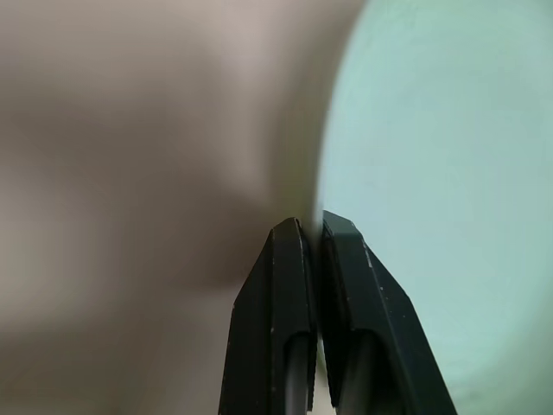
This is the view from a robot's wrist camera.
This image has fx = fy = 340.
Which one is closer up, pixel (370,258) or pixel (189,15)?
Between pixel (189,15) and pixel (370,258), the nearer to the camera turns out to be pixel (370,258).
Which one is closer to the lens, pixel (245,199) or pixel (288,259), in this image?
In the comparison between pixel (245,199) and pixel (288,259), the closer to the camera is pixel (288,259).
What is the depth value of pixel (34,270)? A rough figure will do.
Pixel (34,270) lies at roughly 8cm from the camera.
